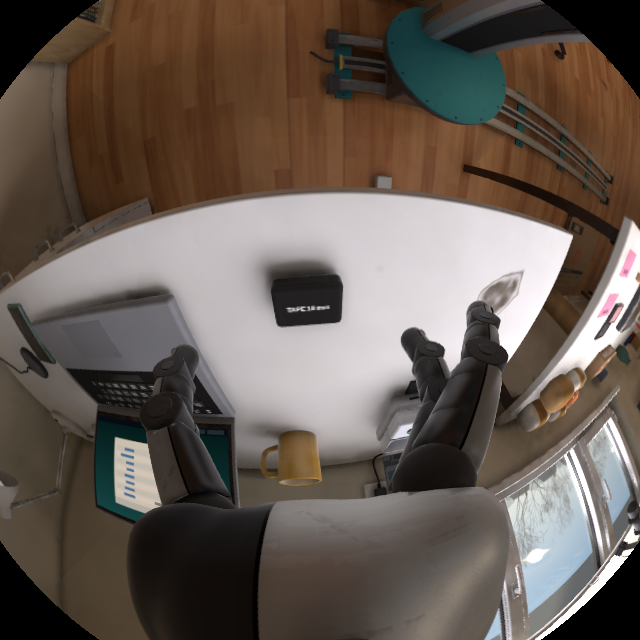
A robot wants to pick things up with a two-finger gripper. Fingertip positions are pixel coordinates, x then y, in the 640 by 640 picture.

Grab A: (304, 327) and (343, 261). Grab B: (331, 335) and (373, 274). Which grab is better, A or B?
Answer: A

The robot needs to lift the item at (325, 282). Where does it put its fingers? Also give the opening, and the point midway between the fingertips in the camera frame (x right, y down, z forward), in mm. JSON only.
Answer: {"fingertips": [[301, 253], [312, 330]], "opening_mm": 84, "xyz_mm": [-11, -21, 207]}

